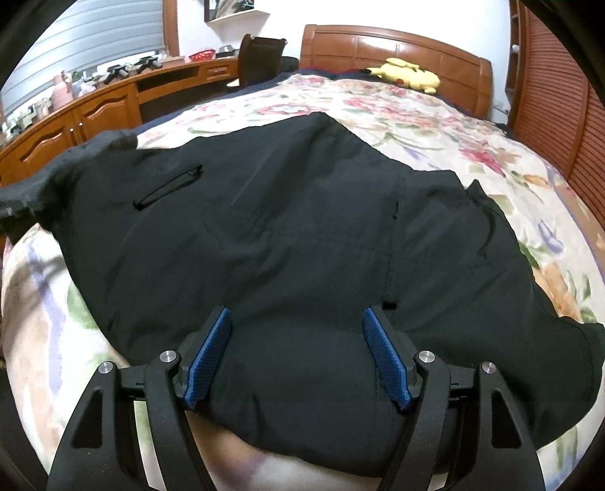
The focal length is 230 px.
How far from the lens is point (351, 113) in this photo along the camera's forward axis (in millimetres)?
560

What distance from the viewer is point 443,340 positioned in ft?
0.342

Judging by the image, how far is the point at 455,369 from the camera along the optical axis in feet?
0.215

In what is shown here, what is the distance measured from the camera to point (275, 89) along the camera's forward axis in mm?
945

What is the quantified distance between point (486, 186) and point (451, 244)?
10.21 inches

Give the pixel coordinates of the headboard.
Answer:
[397, 48]

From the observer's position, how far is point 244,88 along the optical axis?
3.207ft

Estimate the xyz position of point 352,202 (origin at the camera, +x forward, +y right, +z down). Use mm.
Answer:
(175, 44, -37)

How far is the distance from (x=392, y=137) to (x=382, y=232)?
1.171 feet

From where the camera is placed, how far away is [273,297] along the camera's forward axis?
4.97 inches

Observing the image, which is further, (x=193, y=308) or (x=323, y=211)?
(x=323, y=211)

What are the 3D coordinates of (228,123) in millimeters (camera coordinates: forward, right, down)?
(462, -154, -292)

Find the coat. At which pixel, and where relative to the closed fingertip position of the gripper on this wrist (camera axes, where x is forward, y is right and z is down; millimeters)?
[303, 234], offset (27, 4, -47)

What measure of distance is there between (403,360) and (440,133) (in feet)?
2.165

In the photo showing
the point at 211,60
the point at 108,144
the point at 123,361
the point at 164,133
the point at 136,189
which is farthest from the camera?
the point at 211,60

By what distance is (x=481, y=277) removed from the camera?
130mm

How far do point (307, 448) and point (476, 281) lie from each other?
149 millimetres

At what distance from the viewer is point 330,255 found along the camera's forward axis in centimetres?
14.5

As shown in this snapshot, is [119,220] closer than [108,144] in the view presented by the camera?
Yes

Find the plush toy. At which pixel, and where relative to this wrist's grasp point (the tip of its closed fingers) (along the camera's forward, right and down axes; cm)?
(409, 77), offset (87.5, 69.2, -109.9)
